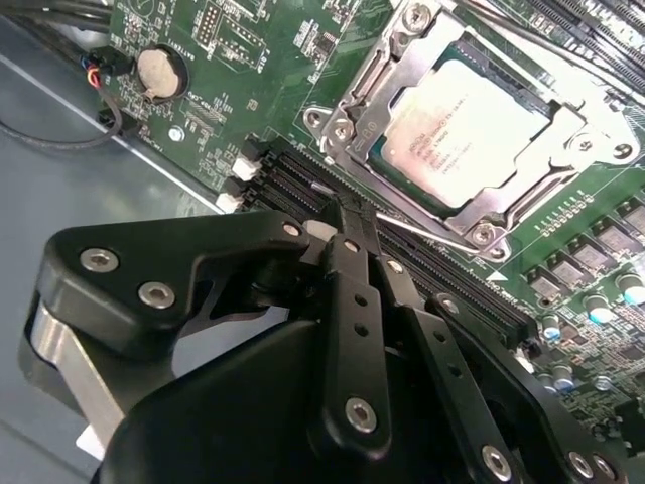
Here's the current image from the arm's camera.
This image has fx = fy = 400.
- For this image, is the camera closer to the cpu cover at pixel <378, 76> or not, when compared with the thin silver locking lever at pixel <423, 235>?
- Yep.
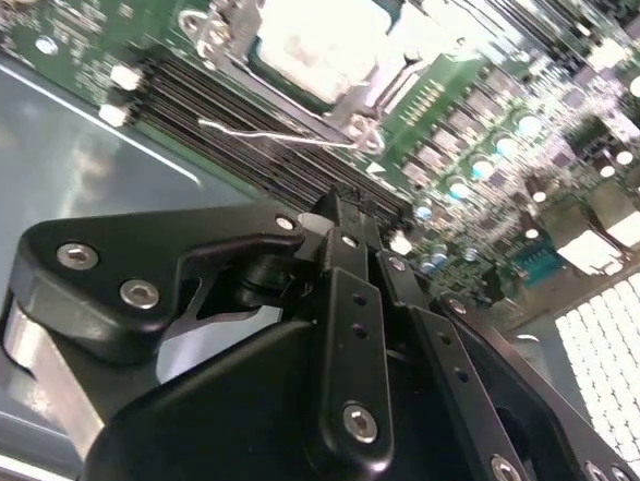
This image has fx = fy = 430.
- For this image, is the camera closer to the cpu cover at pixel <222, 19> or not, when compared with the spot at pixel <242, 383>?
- Nope.
